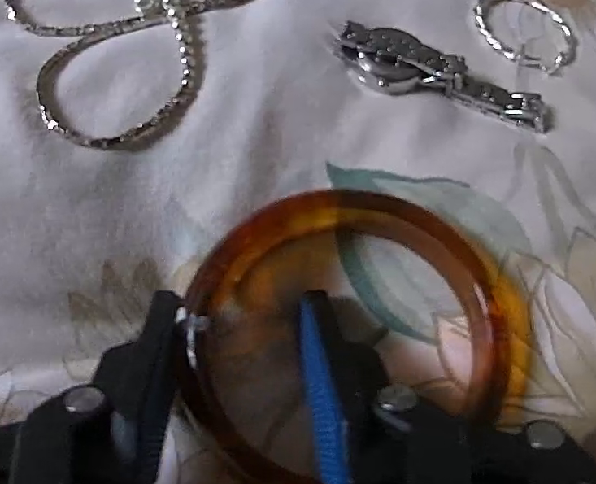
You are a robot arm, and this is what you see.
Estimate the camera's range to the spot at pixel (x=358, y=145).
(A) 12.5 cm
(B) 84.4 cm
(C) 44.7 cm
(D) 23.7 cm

(A) 12.5 cm

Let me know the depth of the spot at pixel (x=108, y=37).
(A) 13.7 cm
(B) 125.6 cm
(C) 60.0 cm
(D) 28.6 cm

(A) 13.7 cm

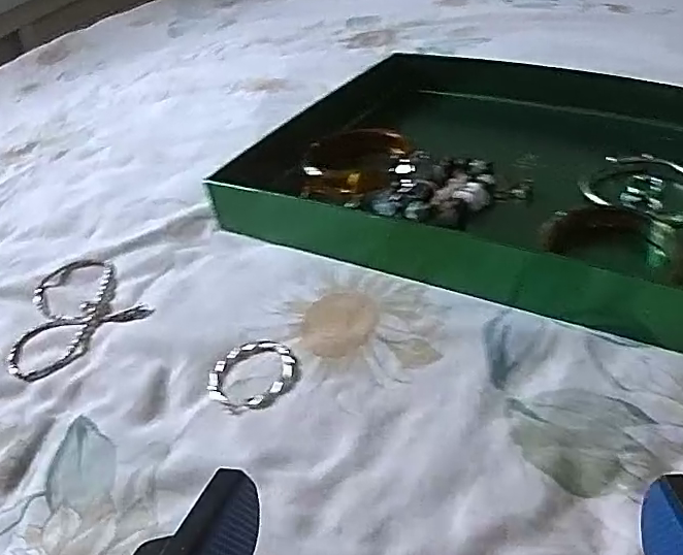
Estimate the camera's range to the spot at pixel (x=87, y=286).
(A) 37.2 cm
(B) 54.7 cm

(A) 37.2 cm

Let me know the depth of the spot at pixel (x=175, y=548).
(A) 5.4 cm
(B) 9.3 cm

(B) 9.3 cm

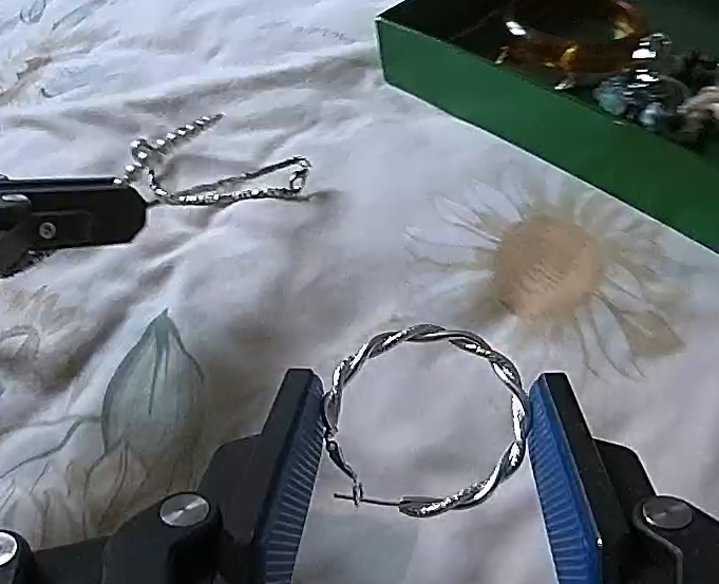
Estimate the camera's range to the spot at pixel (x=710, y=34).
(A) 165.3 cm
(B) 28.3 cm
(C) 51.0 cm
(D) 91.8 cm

(B) 28.3 cm

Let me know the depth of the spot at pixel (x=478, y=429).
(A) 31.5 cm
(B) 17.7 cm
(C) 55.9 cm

(B) 17.7 cm

